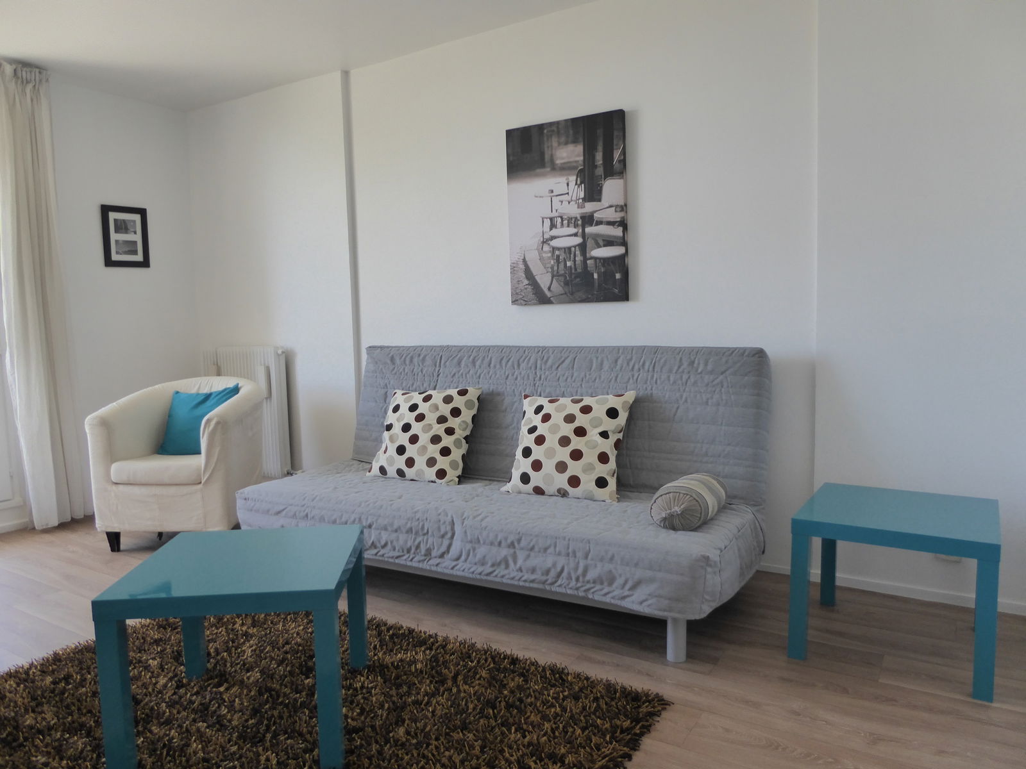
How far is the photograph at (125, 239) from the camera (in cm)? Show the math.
Edges: (126, 206), (126, 267)
True size ≈ 37.2 cm
Size in the image = 267 - 206 = 61 px
Focal length ≈ 740 px
Depth = focal length · true size / size in the image = 740 · 37.2 / 61 = 451.3 cm
